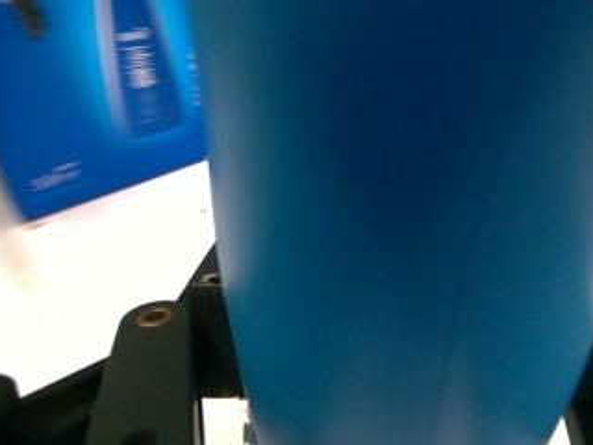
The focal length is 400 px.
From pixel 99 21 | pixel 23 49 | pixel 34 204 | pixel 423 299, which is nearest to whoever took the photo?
pixel 423 299

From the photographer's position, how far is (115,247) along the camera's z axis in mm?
320

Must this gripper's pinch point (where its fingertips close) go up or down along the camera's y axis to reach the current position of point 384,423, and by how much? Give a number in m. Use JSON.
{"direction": "down", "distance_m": 0.023}

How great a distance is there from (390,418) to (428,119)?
43 millimetres

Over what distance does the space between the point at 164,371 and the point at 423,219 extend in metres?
0.05

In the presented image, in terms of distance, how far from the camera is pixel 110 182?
1.250 ft

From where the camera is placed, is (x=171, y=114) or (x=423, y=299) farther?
(x=171, y=114)

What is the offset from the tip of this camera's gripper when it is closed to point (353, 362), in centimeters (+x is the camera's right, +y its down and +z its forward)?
(-0.9, 1.2, -5.8)

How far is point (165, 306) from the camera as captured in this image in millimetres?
80

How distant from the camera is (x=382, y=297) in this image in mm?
47

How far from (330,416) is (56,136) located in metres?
0.35

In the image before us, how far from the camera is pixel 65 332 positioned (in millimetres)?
254

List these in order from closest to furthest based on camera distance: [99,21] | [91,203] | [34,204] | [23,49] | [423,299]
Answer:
[423,299], [23,49], [99,21], [34,204], [91,203]

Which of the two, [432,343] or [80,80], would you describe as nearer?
[432,343]

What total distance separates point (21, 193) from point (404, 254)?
1.223 feet

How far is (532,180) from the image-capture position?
1.50 inches

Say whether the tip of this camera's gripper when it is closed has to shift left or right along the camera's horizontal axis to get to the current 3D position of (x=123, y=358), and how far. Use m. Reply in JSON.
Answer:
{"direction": "left", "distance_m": 0.045}

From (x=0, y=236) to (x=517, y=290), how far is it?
15.34 inches

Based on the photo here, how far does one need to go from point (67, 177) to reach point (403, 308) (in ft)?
1.22

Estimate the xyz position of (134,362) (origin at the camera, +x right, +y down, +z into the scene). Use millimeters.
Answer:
(-26, 22, 66)

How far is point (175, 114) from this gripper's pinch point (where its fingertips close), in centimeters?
33.0

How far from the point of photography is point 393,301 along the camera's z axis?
0.154 ft

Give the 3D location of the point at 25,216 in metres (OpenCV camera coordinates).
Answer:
(-0.222, -0.005, 0.345)

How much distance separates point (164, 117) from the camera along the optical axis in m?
0.39

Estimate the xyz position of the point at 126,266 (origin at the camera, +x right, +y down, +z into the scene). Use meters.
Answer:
(-0.123, 0.032, 0.303)

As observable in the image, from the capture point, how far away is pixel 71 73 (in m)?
0.32

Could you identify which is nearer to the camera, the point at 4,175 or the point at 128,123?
the point at 4,175
